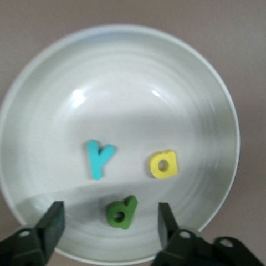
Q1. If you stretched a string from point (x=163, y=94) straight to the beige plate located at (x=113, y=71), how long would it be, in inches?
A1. They're about 1.9 inches apart.

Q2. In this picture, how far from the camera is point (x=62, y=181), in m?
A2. Its depth is about 0.185 metres.

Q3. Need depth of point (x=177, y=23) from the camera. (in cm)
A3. About 18.8 centimetres from the camera.

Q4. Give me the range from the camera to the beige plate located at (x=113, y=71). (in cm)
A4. Somewhere near 17.8 centimetres.

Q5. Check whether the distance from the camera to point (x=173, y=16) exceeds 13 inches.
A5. No.

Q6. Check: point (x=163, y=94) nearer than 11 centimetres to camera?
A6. No.

